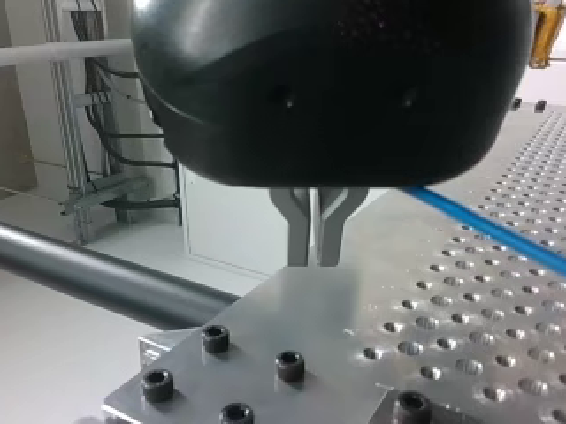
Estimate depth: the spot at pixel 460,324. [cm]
Maybe 20.7 cm.
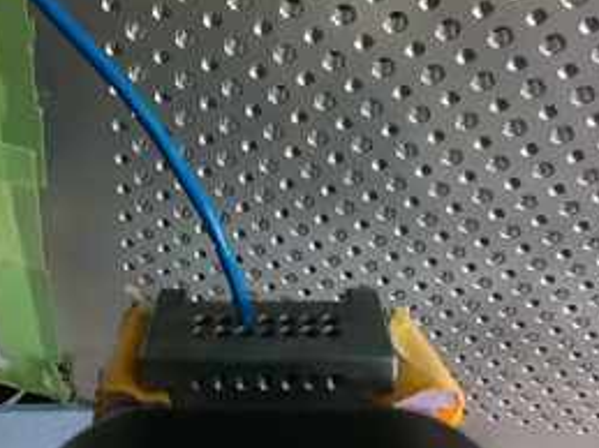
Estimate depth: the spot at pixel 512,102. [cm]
Maybe 29.2 cm.
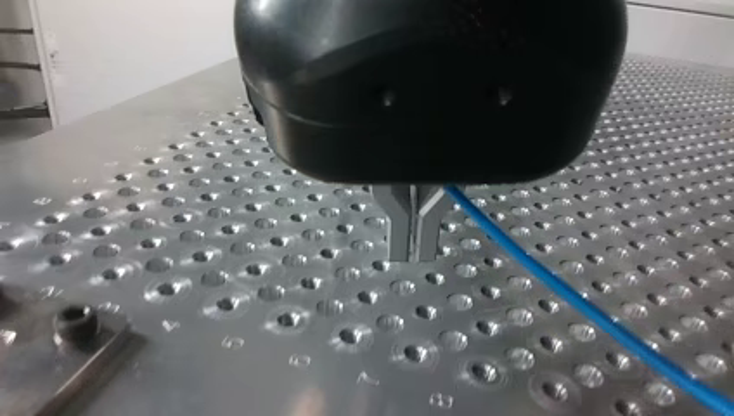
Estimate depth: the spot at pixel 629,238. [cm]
Maybe 23.3 cm.
